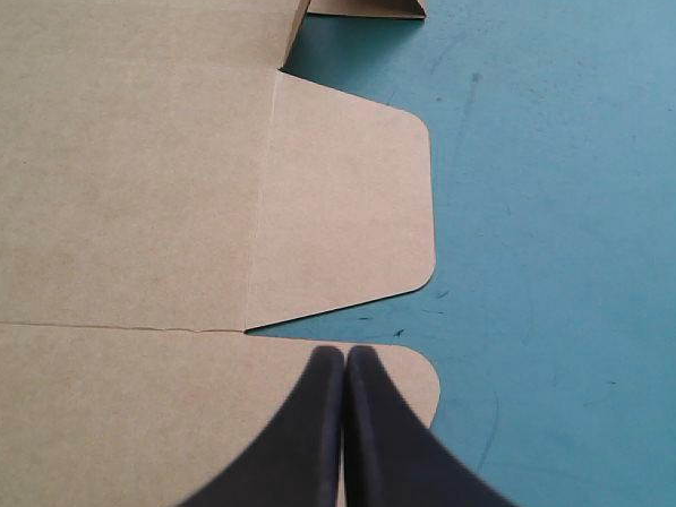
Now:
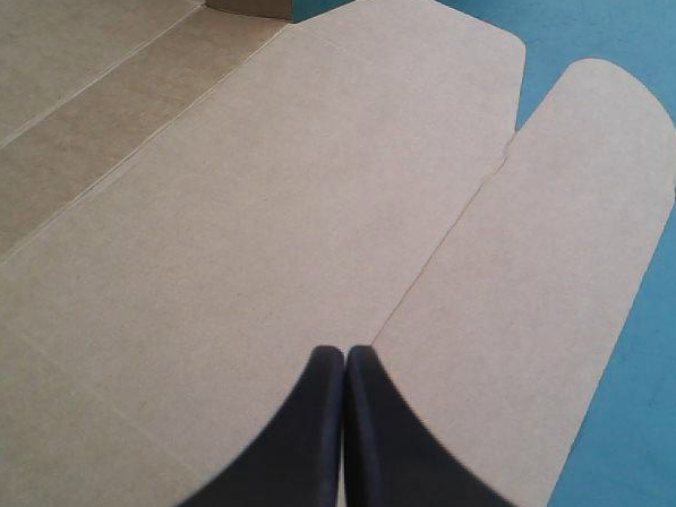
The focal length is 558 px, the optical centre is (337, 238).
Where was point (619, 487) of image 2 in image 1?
[539, 473]
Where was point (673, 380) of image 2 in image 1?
[571, 357]
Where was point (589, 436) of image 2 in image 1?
[504, 428]
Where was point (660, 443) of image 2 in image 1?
[569, 421]
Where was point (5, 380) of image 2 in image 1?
out of view
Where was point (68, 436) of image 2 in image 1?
out of view
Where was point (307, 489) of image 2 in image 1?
on the gripper
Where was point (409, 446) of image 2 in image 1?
on the gripper
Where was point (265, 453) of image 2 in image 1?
on the gripper
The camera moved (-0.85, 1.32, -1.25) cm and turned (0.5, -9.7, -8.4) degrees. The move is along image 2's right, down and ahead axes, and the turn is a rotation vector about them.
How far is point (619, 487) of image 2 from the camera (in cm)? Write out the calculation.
Match in image 1: (539, 473)
Lens distortion: small
Without the rotation = (539, 473) rotated by (-0.5, 9.7, 8.4) degrees = (613, 533)
Parallax in y = 533 − 487 = 46 px
Pixels from centre = 533 − 238 = 295 px
Depth = (focal length × move down − pixels from centre × move ahead) ÷ parallax = (558 × 1.32 − 295 × (-1.25)) ÷ 46 = (736.56 − (-368.75)) ÷ 46 = 1105.31 ÷ 46 = 24.0 cm
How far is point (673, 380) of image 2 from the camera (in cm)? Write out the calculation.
Match in image 1: (571, 357)
Lens distortion: small
Without the rotation = (571, 357) rotated by (-0.5, 9.7, 8.4) degrees = (669, 416)
Parallax in y = 416 − 380 = 36 px
Pixels from centre = 416 − 238 = 178 px
Depth = (focal length × move down − pixels from centre × move ahead) ÷ parallax = (558 × 1.32 − 178 × (-1.25)) ÷ 36 = (736.56 − (-222.5)) ÷ 36 = 959.06 ÷ 36 = 26.6 cm
